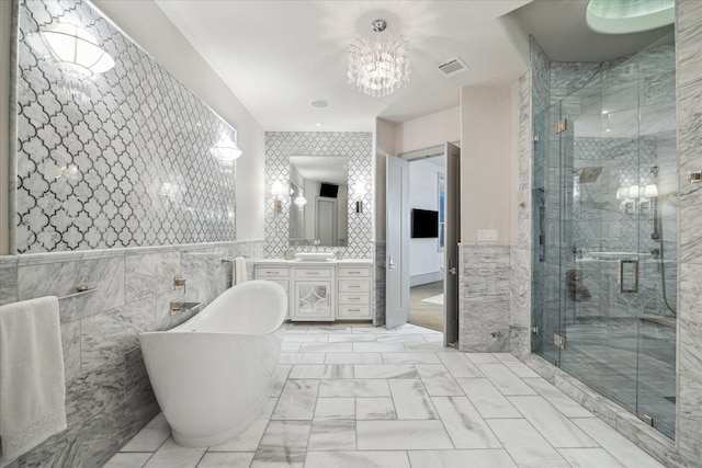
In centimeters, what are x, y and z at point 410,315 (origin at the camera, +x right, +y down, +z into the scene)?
(95, 130, 488)

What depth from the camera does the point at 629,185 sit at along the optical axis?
91.4 inches

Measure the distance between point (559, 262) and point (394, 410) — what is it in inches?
78.8

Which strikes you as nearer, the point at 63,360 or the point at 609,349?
the point at 63,360

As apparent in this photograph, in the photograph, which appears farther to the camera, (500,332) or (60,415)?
(500,332)

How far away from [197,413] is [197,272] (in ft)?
4.05

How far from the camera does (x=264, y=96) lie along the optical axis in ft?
11.7

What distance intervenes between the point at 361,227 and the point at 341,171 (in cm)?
93

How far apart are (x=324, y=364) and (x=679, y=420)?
2451 mm

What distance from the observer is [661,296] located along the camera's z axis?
2.16 m

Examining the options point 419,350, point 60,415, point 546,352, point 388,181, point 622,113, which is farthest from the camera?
point 388,181

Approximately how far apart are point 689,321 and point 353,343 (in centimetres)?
277

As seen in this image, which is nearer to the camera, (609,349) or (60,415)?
(60,415)

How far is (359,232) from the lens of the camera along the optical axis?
477 cm

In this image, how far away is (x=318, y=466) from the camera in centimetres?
166

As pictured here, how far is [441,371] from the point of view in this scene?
2.88 m

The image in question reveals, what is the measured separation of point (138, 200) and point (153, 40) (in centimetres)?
111

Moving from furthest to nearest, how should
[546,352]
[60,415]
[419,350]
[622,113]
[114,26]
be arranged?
[419,350] → [546,352] → [622,113] → [114,26] → [60,415]

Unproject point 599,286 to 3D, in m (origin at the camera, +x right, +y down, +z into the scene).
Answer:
(2.11, 0.45, 2.60)

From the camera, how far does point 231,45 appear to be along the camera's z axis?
2.57 meters

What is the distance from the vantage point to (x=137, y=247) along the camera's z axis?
1.93 meters

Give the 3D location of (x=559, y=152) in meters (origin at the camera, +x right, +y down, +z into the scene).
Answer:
(1.92, -0.74, 2.80)

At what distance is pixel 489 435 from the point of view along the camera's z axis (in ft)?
6.31
